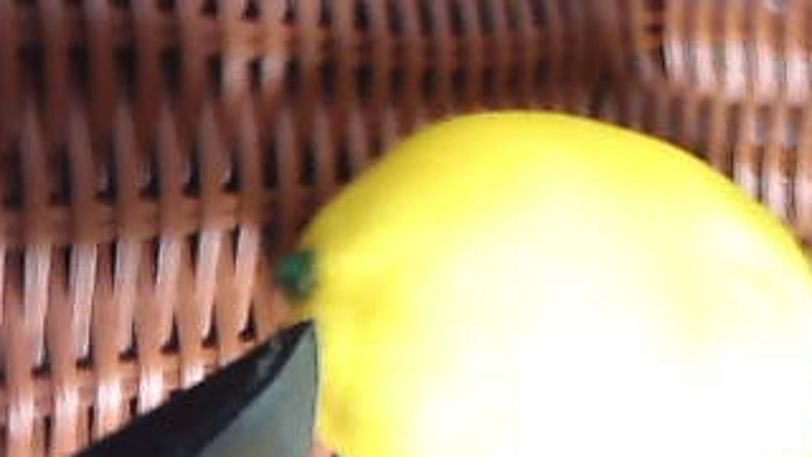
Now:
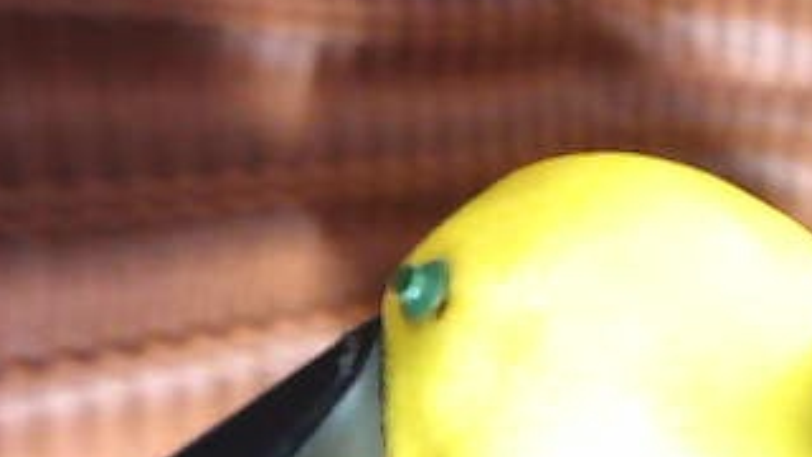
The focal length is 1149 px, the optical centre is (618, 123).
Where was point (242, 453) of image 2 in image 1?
on the gripper
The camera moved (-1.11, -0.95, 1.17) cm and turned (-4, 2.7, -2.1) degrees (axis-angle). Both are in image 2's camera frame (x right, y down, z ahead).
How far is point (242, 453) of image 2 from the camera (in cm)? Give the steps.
In image 1: it moves with the camera, so can't triangulate
Depth by eye ~ 9.8 cm
